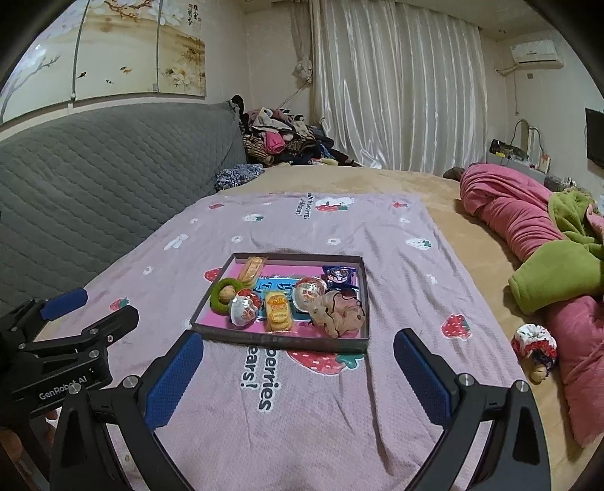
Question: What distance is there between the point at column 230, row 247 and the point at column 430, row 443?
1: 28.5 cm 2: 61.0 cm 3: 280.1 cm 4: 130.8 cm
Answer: 2

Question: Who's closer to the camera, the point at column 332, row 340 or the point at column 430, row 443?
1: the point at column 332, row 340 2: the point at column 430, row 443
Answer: 2

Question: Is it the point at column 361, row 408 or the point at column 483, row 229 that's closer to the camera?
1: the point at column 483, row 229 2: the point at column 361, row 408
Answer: 2

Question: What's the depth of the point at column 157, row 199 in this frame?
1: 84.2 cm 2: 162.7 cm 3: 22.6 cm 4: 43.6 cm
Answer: 1

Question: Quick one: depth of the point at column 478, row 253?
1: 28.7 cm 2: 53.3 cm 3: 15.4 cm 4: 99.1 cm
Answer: 2

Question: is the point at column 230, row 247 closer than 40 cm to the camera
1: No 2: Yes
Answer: 1

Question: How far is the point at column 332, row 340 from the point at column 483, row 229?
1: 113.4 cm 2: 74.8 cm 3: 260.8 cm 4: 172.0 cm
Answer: 2

